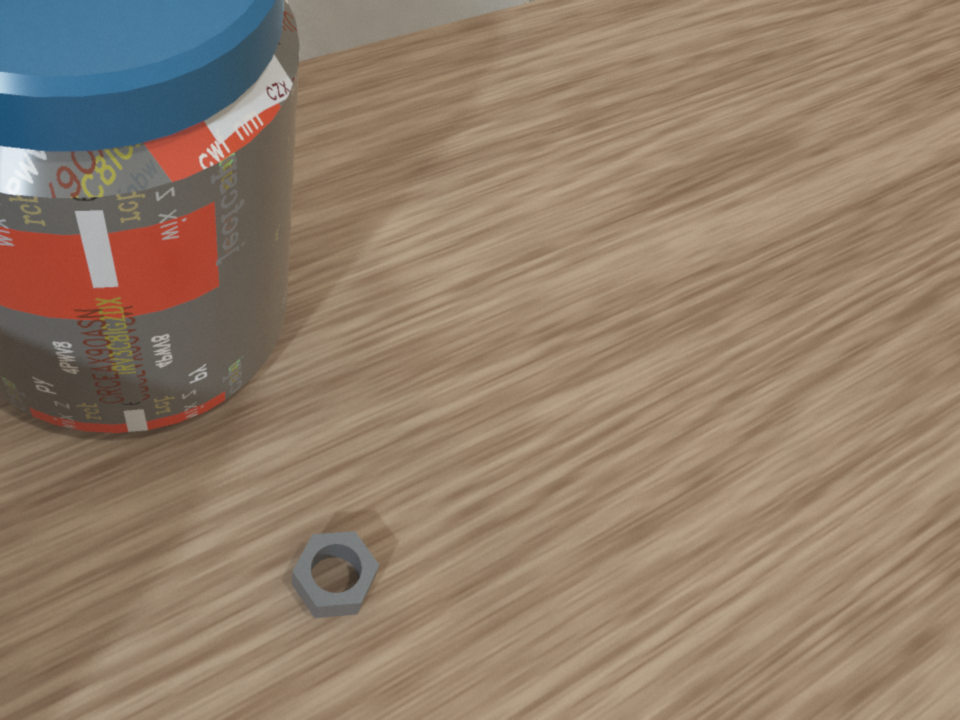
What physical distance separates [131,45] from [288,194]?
5.8 centimetres

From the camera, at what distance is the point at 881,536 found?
24.6 cm

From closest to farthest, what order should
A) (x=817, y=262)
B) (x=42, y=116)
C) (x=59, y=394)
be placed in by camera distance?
(x=42, y=116), (x=59, y=394), (x=817, y=262)

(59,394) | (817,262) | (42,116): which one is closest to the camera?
(42,116)

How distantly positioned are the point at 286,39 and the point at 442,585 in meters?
0.120

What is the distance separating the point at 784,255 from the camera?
0.292m

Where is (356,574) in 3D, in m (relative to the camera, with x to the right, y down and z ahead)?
(-0.028, 0.048, 0.214)

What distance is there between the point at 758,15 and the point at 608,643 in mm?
246

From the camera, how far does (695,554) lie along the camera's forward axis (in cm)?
23.3

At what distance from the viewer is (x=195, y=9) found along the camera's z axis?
0.480 feet

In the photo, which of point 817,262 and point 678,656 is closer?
point 678,656

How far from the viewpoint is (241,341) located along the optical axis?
209mm

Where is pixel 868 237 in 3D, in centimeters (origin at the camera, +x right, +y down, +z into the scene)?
(12.3, -3.9, 30.3)

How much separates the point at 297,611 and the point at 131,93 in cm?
11.6

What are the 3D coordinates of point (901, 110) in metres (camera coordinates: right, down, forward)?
(0.150, -0.089, 0.340)

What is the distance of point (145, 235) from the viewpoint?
6.32 inches

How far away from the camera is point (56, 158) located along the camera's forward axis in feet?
0.479

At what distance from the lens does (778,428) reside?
0.258 m

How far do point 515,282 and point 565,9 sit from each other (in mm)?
122

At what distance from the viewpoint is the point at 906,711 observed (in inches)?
8.77

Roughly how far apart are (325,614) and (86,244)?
93mm

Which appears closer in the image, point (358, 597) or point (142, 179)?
point (142, 179)

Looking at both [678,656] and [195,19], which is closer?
[195,19]
